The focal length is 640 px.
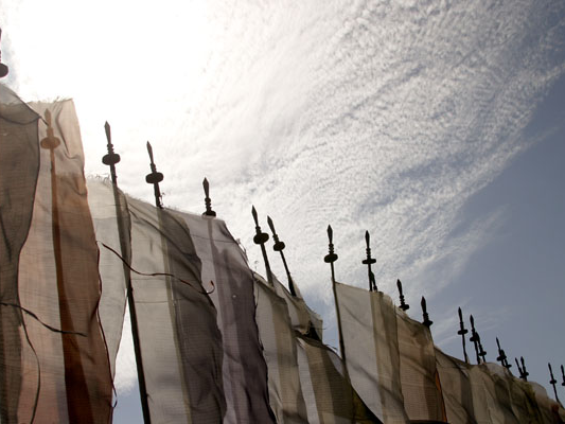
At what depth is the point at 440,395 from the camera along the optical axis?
12889mm

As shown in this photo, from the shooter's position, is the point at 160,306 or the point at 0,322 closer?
the point at 0,322

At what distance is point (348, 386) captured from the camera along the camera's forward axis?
10760 mm

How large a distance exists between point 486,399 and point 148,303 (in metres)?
12.7

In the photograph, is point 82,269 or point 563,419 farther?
point 563,419

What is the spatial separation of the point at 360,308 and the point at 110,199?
6.65 m

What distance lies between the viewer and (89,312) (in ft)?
18.4

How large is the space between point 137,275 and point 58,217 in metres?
1.49

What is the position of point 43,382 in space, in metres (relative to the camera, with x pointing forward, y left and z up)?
(5.10, 1.89, -1.35)

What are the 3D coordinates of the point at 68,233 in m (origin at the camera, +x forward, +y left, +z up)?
(5.84, 1.95, -0.20)

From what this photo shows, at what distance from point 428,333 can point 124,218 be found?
8.35 metres

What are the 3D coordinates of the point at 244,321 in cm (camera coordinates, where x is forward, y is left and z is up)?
(818, 49, -141)

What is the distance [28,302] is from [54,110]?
2.05 meters

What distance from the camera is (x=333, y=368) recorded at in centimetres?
1087

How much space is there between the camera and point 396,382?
11701 mm

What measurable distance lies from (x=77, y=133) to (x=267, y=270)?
5232 mm

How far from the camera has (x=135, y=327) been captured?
21.9 feet

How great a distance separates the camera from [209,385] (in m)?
6.84

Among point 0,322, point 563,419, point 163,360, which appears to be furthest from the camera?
point 563,419

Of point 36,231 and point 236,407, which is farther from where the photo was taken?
point 236,407

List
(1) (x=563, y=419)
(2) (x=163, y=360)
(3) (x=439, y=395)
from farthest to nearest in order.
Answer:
(1) (x=563, y=419)
(3) (x=439, y=395)
(2) (x=163, y=360)

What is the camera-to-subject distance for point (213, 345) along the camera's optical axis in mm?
7170

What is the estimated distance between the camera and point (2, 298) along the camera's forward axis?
16.6ft
